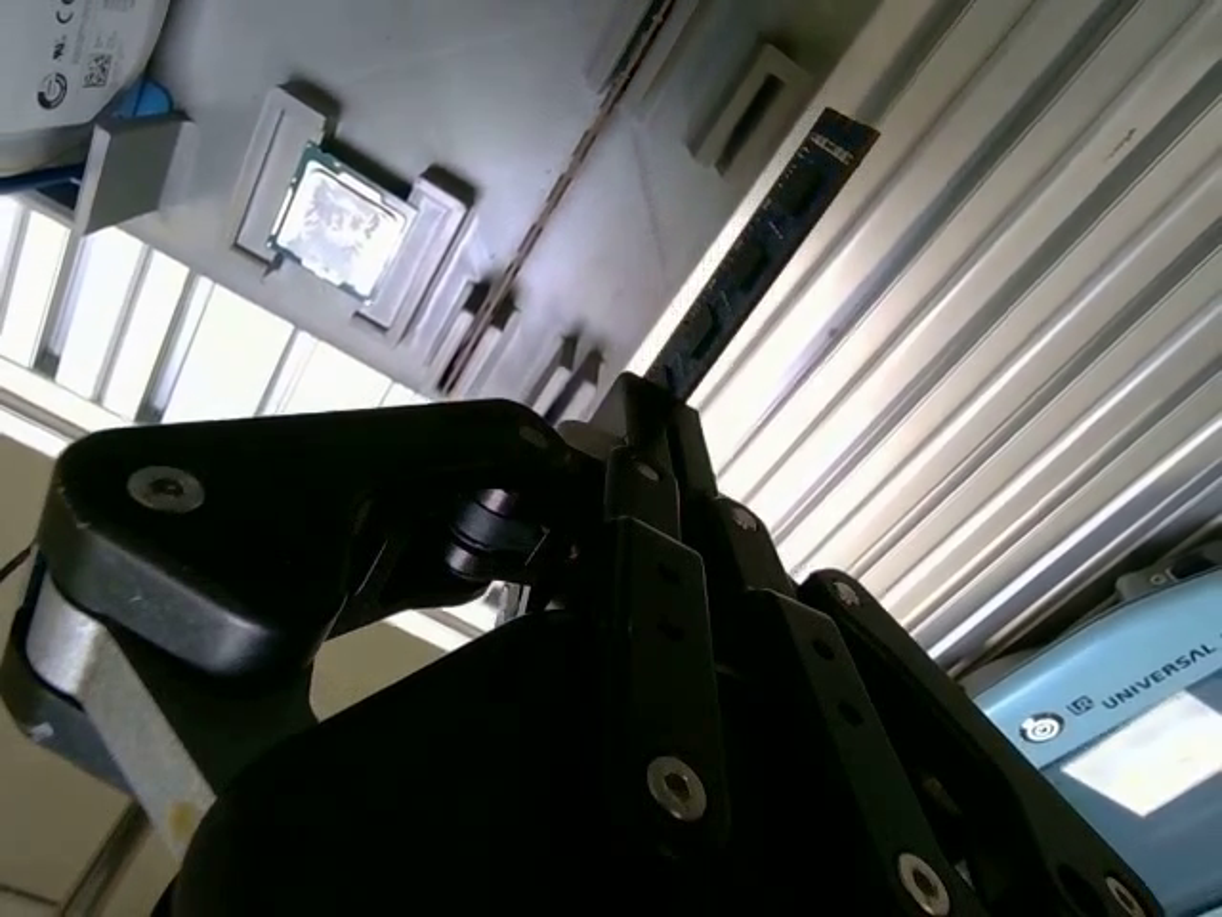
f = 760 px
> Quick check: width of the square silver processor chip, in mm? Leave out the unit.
36
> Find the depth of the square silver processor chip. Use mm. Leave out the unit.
237
